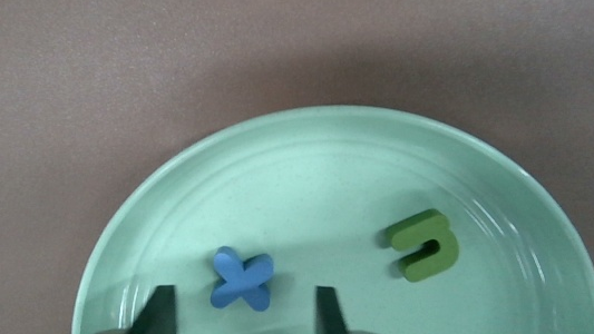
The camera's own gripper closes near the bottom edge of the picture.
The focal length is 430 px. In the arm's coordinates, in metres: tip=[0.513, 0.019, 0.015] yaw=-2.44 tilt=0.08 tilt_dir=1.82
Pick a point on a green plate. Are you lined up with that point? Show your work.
Green plate: at (301, 186)
Going straight down, the gripper lands at: (246, 309)
Offset right in the image ≈ 0.022 m
Offset up in the image ≈ 0.049 m
Image right, in the arm's axes = (cos(yaw), sin(yaw)) = (cos(-2.44), sin(-2.44)) = (-0.764, -0.645)
Image up, in the arm's axes = (-sin(yaw), cos(yaw)) = (0.645, -0.764)
Move = offset right × image right + offset up × image up = 0.022 × (-0.764, -0.645) + 0.049 × (0.645, -0.764) = (0.015, -0.052) m
Target = tip + move = (0.513, 0.019) + (0.015, -0.052) = (0.528, -0.033) m
Length of the move = √(0.015² + (-0.052)²) = 0.054 m
Lined up (within 0.02 m)? 0.054 ≥ 0.02, so no
